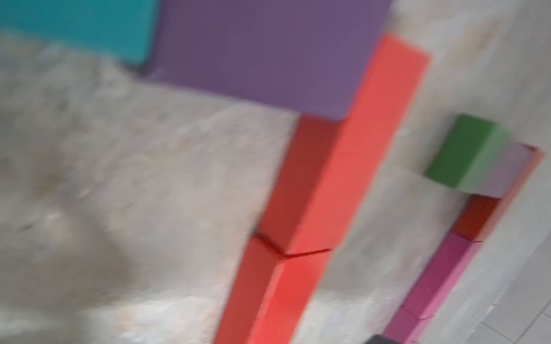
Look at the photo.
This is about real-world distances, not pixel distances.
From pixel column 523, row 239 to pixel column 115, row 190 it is fifty-two centimetres.
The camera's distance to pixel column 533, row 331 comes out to sixty-three centimetres.
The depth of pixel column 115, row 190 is seven centimetres.
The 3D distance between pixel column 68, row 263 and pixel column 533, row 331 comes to seventy-four centimetres.
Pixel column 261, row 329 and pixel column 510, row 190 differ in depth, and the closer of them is pixel column 261, row 329.
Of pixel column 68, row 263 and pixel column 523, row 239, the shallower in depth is pixel column 68, row 263.
